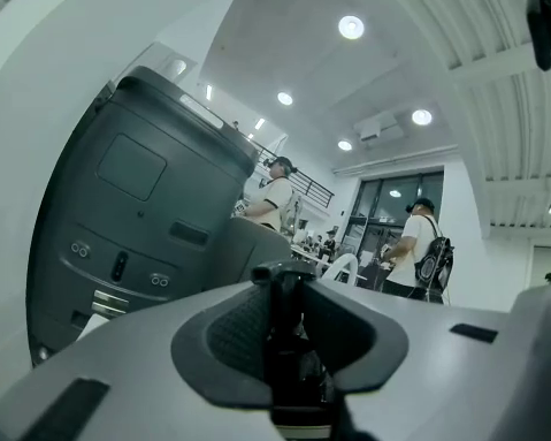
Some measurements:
### How far would I have to move to get from the dispenser @ [290, 352] to point [356, 94] in a straight line (feet)? Return JSON.
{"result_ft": 18}

### distance from camera to point [356, 94] (feet)? Return JSON.
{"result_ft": 12}

### Which sits in front relative to the camera, point [372, 233] or the dispenser @ [290, 352]? Return JSON.
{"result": "dispenser @ [290, 352]"}

### How far does point [315, 66] lie from the point of view of this shot (feet)? Return JSON.
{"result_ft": 11}

### Of point [320, 77] and point [412, 60], which sits deeper in the scene? Return JSON.
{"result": "point [320, 77]"}

### Need the camera-distance difference: point [408, 80] minus point [231, 203]. Report lengths in feet. Return JSON.
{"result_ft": 7}

